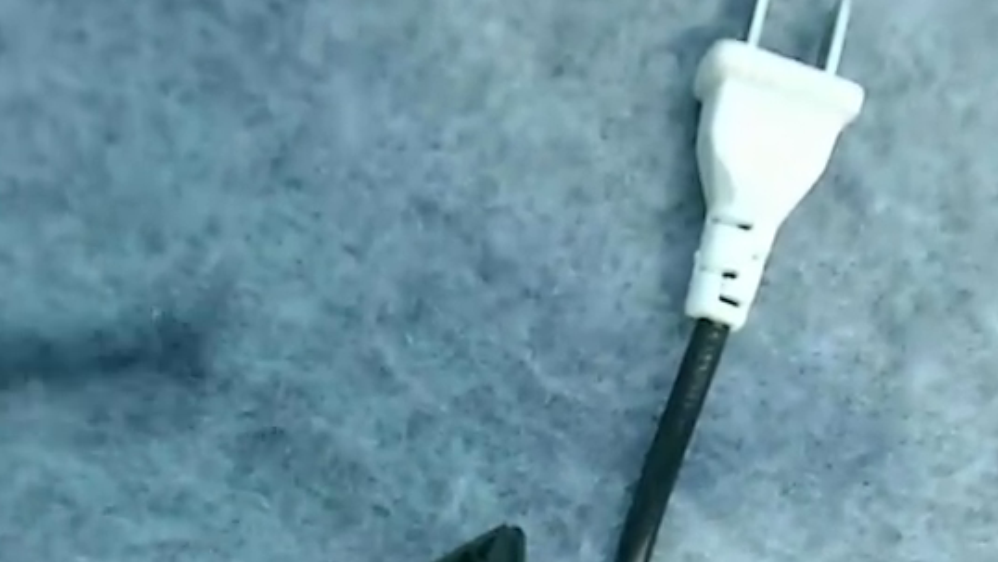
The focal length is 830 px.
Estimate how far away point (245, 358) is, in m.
0.12
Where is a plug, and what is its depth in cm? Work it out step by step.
Position in the image: (778, 110)
Edges: (699, 119), (815, 182)
Size in pixels = √((815 - 699)² + (182 - 119)²) = 132 px
True size ≈ 1.9 cm
Depth = focal length · true size / size in pixels = 830 · 1.9 / 132 = 11.9 cm
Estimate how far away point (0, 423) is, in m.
0.12
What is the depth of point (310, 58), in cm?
12.1
